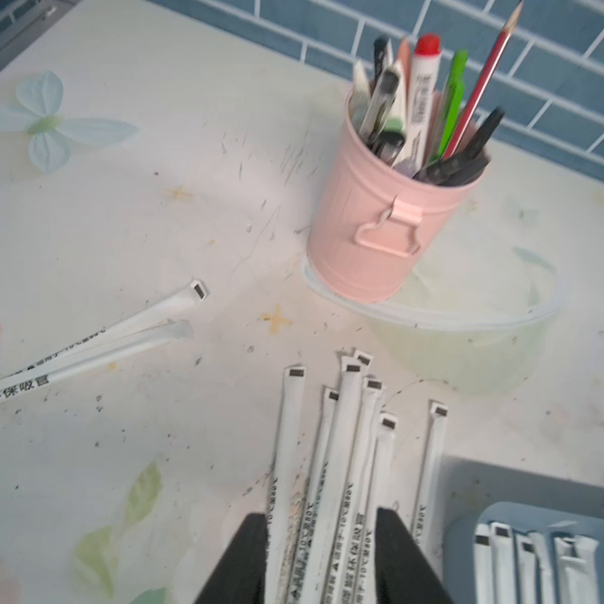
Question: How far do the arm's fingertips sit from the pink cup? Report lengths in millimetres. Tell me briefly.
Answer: Distance from the claw tips to the pink cup is estimated at 158 mm.

